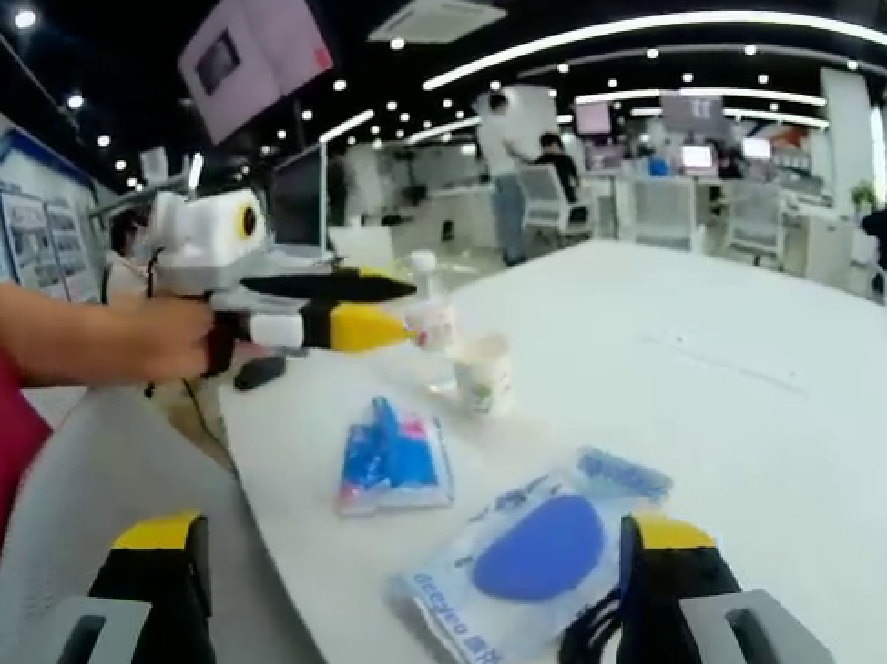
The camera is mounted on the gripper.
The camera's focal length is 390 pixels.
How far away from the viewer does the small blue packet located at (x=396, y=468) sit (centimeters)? 33.9 cm.
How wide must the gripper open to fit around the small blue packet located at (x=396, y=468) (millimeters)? 104 mm.
